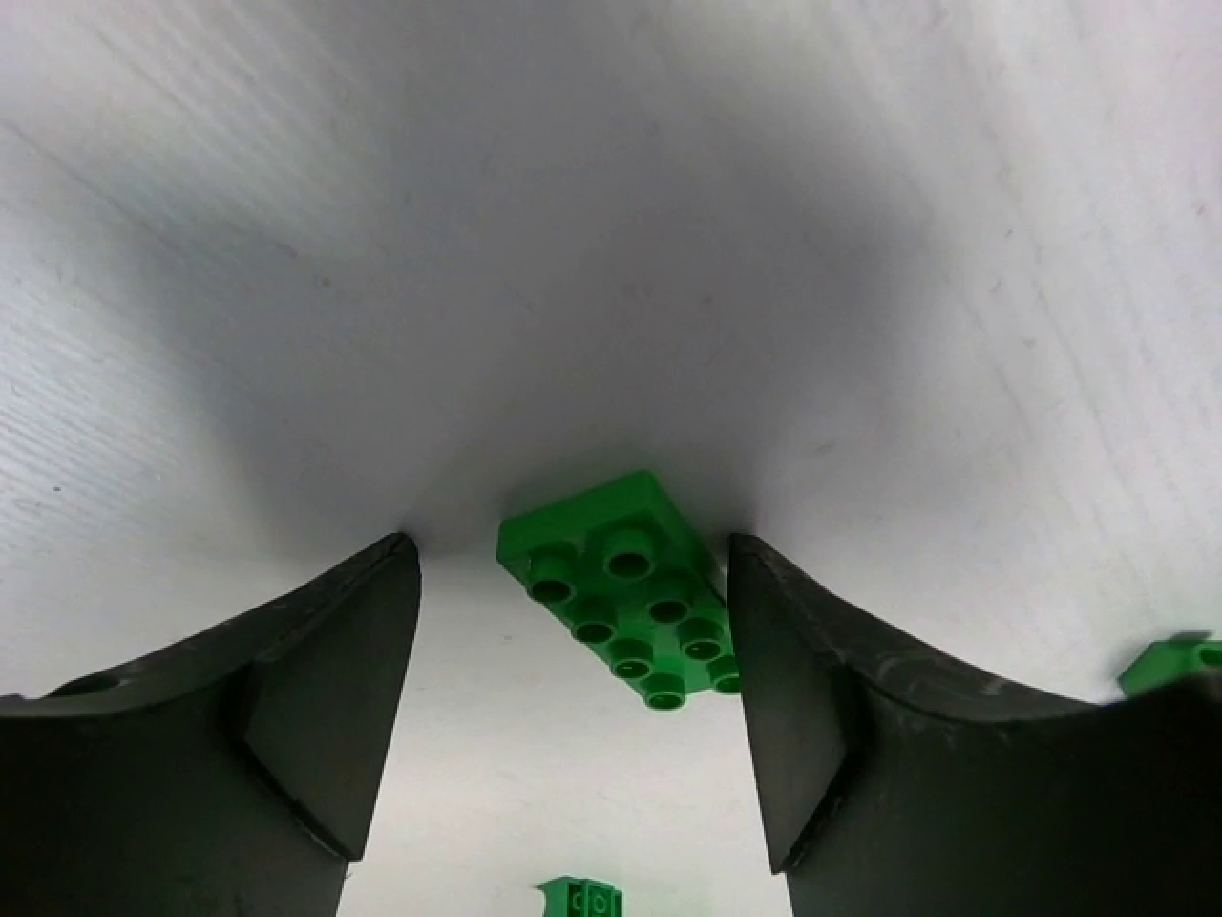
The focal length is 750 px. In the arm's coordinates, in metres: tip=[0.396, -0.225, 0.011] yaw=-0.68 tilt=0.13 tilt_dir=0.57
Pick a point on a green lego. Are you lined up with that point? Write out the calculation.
Green lego: at (617, 564)
Going straight down, the gripper lands at: (569, 550)
Offset right in the image: about 0.008 m
Offset up in the image: about 0.011 m
Image right, in the arm's axes = (cos(yaw), sin(yaw)) = (cos(-0.68), sin(-0.68)) = (0.778, -0.629)
Image up, in the arm's axes = (-sin(yaw), cos(yaw)) = (0.629, 0.778)
Move = offset right * image right + offset up * image up = 0.008 * (0.778, -0.629) + 0.011 * (0.629, 0.778) = (0.013, 0.004) m
Goal = tip + move = (0.396, -0.225) + (0.013, 0.004) = (0.409, -0.221) m
Length of the move = sqrt(0.013^2 + 0.004^2) = 0.014 m
Lined up (within 0.02 m)? 0.014 < 0.02, so yes
